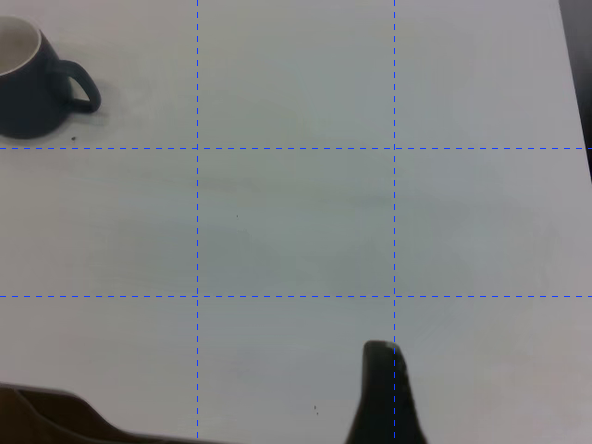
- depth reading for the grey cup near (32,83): 50.0 cm
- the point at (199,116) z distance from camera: 58.0 cm
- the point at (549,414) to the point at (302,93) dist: 37.9 cm
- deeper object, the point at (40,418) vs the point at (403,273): The point at (403,273)
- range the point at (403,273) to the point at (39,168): 35.7 cm
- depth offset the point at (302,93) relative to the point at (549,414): 15.1 cm
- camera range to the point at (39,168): 54.2 cm
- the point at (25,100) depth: 50.8 cm
